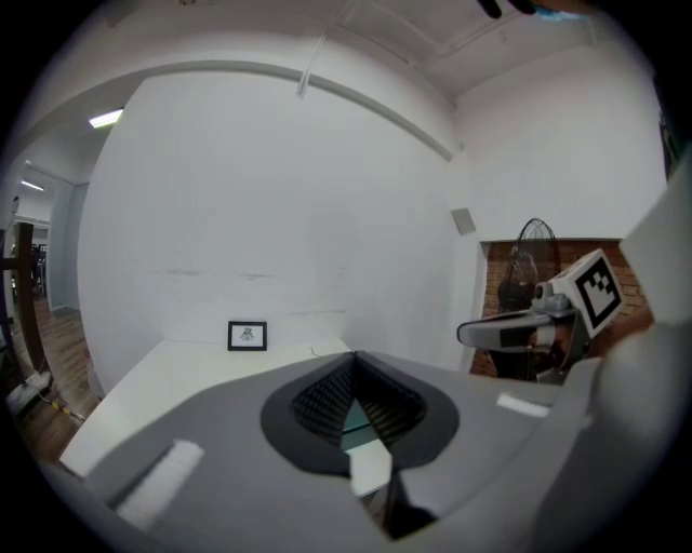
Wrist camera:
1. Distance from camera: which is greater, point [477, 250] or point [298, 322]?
Point [477, 250].
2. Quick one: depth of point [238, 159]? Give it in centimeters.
Approximately 47.9cm.
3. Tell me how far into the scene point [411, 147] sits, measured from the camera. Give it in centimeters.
Approximately 88.5cm.
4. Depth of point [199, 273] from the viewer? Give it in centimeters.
Approximately 45.9cm.
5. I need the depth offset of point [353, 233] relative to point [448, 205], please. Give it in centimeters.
Approximately -34.7cm.
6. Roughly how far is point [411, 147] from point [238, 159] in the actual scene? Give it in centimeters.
Approximately 102.6cm.
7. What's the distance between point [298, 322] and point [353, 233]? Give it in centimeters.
Approximately 45.4cm.
